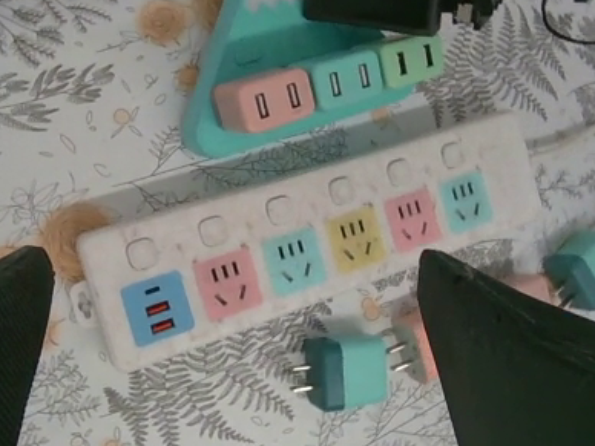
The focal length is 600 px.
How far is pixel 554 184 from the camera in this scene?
0.475 metres

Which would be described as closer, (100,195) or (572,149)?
(100,195)

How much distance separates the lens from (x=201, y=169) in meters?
0.365

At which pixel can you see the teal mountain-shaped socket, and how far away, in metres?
(262, 5), 0.334 metres

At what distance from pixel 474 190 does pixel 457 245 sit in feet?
0.126

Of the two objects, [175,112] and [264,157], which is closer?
[175,112]

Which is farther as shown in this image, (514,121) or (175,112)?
(514,121)

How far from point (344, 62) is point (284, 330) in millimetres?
172

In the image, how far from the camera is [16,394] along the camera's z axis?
0.121 metres

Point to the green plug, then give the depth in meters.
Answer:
(413, 62), 0.332 meters

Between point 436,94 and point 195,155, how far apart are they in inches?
7.14

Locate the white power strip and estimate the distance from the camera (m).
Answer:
(310, 245), 0.361 m

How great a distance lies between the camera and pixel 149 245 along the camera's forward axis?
322mm

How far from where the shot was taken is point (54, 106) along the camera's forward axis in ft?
1.080

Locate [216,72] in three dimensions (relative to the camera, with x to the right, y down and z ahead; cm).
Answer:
(-4.5, -8.4, 32.9)

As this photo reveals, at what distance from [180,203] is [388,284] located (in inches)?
6.04

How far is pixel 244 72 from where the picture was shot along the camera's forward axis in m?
0.336

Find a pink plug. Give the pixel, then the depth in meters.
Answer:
(264,100), 0.296 meters

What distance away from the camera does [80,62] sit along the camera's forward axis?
335 millimetres

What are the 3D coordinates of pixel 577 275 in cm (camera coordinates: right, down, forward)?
(19.6, 3.6, 45.2)

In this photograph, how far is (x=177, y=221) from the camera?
1.078 ft

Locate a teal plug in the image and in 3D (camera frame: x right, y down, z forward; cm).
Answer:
[348,80], at (2.7, -7.5, 31.7)
